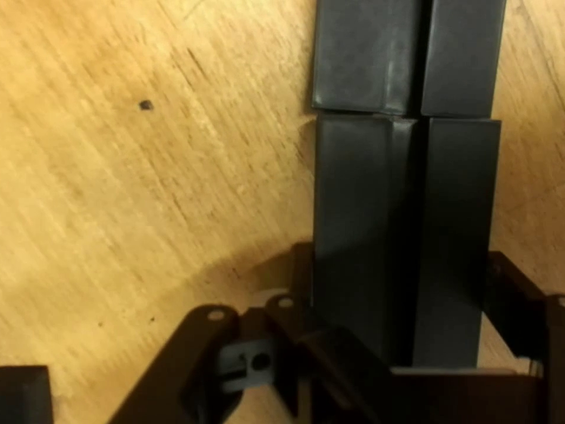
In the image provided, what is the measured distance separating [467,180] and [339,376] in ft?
0.299

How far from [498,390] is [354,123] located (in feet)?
0.291

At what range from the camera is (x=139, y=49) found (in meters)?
0.158

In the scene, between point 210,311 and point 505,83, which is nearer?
point 210,311

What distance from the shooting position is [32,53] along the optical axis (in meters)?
0.159

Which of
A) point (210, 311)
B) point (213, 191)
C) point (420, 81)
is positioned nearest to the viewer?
point (210, 311)

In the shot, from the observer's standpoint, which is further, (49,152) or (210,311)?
(49,152)

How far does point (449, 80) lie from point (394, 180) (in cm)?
3.9

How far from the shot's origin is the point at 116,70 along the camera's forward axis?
16.0cm

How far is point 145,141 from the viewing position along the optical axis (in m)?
0.164

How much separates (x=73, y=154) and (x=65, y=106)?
17 mm

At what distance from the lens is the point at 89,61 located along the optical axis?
15.9cm

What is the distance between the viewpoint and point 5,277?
0.571 ft

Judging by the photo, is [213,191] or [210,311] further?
[213,191]

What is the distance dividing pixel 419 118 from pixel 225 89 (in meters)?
0.071

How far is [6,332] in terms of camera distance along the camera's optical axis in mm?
178

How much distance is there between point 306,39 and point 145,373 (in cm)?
12.1

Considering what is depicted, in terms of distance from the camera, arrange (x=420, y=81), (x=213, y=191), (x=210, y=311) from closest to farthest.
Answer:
1. (x=210, y=311)
2. (x=420, y=81)
3. (x=213, y=191)

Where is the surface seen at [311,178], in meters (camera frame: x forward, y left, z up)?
(0.166, -0.011, 0.013)

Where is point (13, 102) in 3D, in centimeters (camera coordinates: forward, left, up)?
(16.2, 9.5, 3.9)

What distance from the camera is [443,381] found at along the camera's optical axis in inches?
3.57

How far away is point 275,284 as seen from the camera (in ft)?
0.572

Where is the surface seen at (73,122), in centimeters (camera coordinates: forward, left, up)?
(16.3, 7.5, 3.2)
